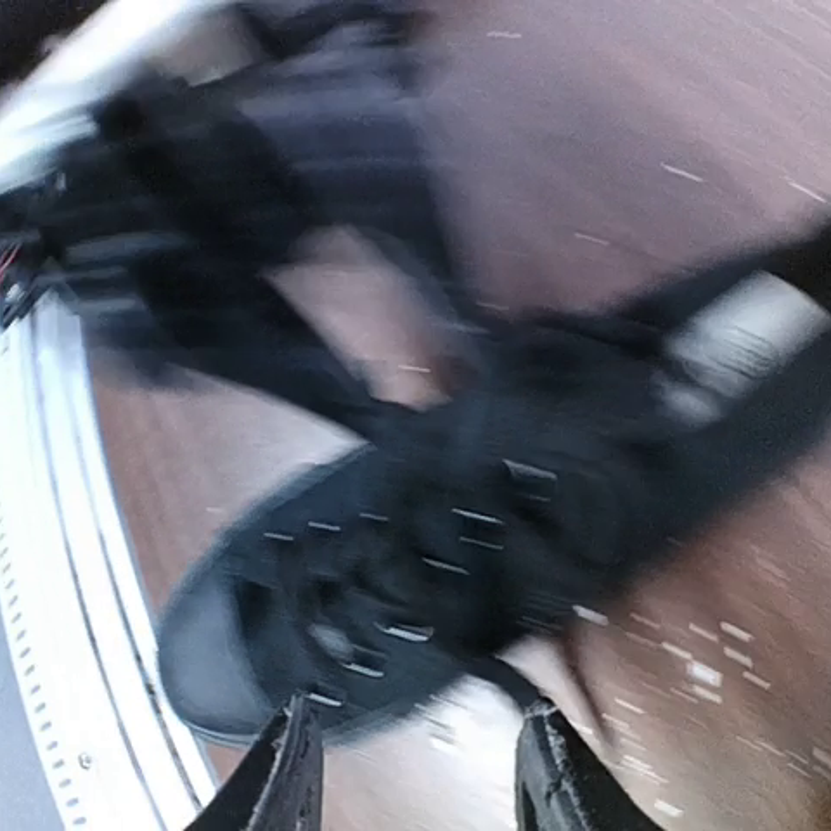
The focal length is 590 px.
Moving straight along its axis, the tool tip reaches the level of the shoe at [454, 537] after 55 mm.
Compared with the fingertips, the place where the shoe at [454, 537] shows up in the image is higher.
